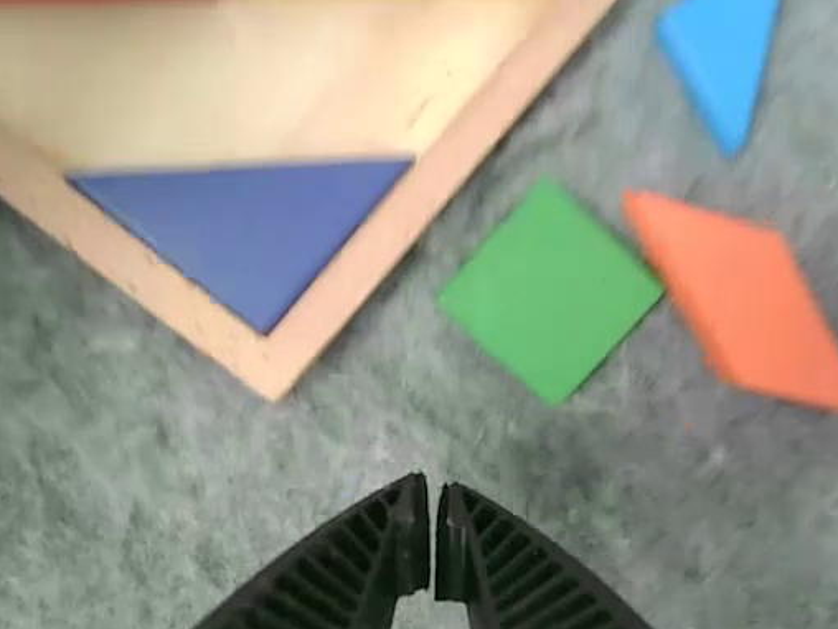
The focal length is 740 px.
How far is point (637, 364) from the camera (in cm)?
17.2
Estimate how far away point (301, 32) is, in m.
0.15
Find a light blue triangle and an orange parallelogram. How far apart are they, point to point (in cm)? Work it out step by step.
Light blue triangle: pixel (723, 43), depth ~ 16.1 cm
Orange parallelogram: pixel (746, 299), depth ~ 16.3 cm
Difference across the image ~ 5.5 cm
Depth difference = 16.3 - 16.1 = 0.2 cm
Straight-line distance = sqrt(difference across the image**2 + depth difference**2) = sqrt(5.5**2 + 0.2**2) = 5.5 cm
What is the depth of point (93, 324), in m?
0.15
